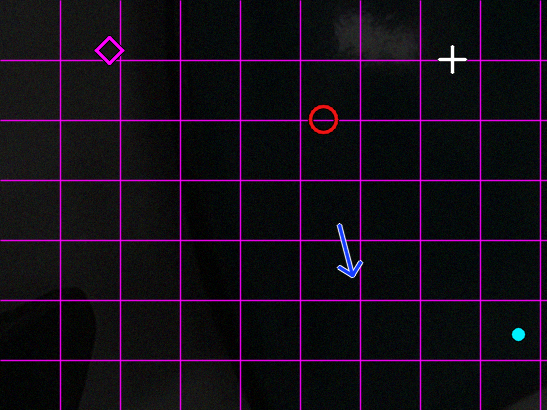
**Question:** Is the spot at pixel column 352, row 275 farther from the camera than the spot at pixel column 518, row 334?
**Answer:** No

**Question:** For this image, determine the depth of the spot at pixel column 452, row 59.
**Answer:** 18.1cm

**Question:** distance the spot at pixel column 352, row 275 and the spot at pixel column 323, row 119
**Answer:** 3.5cm

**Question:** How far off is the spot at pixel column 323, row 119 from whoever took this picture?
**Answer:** 16.5cm

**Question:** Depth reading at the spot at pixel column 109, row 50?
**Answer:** 15.3cm

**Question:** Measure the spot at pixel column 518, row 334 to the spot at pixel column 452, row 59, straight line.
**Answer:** 7.7cm

